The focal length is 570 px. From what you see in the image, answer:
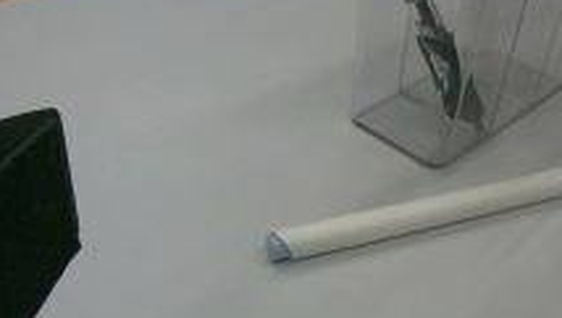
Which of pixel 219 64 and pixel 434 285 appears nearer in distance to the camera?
pixel 434 285

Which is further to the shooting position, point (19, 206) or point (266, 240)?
point (266, 240)

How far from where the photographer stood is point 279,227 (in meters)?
0.237

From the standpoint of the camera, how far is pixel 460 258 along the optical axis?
0.729ft

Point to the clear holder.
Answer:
(466, 40)

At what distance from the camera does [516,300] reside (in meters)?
0.206

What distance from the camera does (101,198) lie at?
253 millimetres

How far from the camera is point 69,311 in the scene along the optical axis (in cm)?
20.5

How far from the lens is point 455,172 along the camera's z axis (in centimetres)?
26.4

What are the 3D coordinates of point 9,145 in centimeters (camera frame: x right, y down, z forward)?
(-3.8, -0.2, 8.0)

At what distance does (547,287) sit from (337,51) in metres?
0.202

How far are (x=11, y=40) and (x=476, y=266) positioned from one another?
0.321m

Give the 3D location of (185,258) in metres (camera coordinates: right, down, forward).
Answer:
(-0.037, 0.039, 0.224)

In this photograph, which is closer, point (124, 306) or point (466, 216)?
point (124, 306)

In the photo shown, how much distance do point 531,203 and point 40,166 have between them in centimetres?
21.9

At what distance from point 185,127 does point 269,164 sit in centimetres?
5.4

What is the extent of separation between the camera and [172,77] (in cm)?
33.7

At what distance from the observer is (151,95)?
1.053ft
